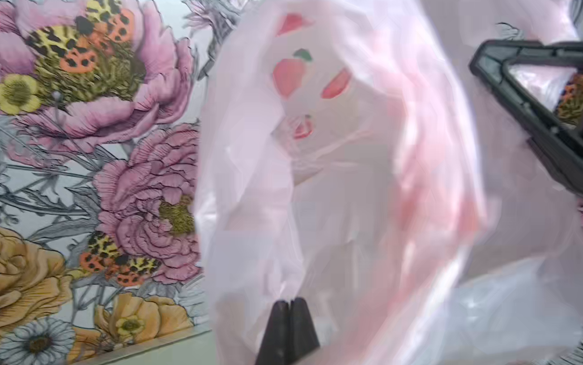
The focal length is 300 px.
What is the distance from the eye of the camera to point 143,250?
0.670 metres

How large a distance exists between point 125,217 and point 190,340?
13.00 inches

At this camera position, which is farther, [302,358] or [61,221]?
[61,221]

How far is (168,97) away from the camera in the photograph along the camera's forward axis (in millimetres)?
558

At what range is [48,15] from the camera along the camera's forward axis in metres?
0.437

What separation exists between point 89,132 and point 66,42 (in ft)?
0.472

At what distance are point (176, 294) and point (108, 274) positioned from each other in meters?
0.160

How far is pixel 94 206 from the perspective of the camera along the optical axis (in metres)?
0.590

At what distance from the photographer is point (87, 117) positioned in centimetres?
52.0

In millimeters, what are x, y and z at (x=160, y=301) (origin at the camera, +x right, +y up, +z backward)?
(-308, -256, -743)

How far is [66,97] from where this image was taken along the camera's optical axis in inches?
19.48

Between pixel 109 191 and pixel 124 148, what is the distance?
3.45 inches

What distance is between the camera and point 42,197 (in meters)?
0.547

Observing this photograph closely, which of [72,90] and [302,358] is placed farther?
[72,90]

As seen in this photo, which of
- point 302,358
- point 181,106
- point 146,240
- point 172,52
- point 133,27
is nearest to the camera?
point 302,358

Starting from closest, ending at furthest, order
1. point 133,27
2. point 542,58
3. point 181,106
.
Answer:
point 542,58
point 133,27
point 181,106

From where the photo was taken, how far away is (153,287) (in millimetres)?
717

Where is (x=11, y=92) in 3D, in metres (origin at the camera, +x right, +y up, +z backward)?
(-0.442, 0.133, -0.463)

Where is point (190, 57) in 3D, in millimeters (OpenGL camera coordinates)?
(-188, 220, -542)

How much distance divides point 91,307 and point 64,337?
8.3 cm

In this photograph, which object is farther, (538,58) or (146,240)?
(146,240)

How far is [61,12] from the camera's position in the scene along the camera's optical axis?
44.2 cm

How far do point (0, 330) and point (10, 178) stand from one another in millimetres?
306
